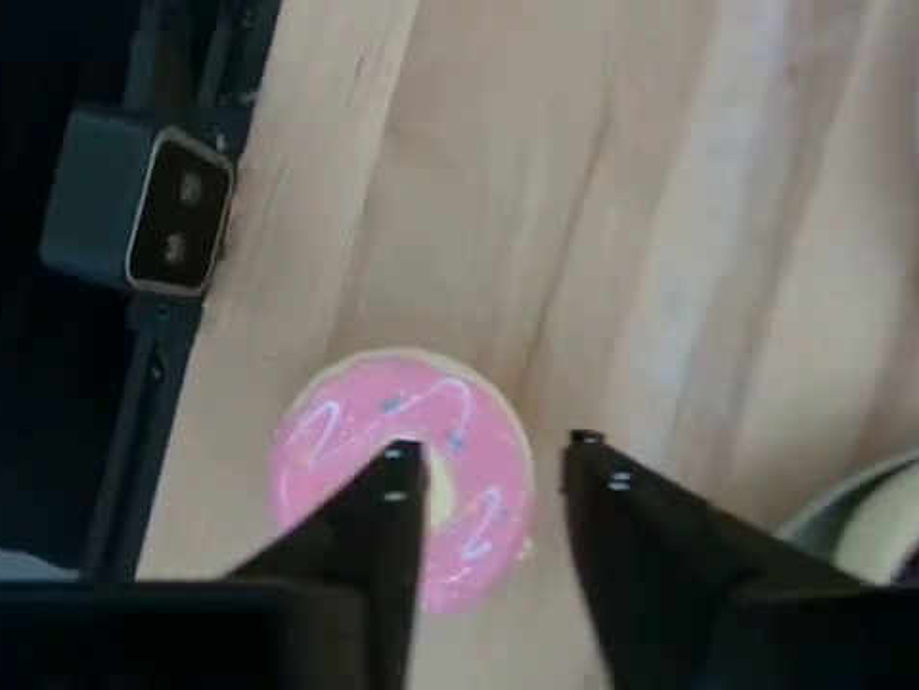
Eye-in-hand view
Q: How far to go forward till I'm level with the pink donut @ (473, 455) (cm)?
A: 6.0 cm
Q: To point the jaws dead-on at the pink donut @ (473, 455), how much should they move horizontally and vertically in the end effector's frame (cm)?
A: right: 0.1 cm, then down: 3.5 cm
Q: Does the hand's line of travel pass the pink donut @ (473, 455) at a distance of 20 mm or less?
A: no
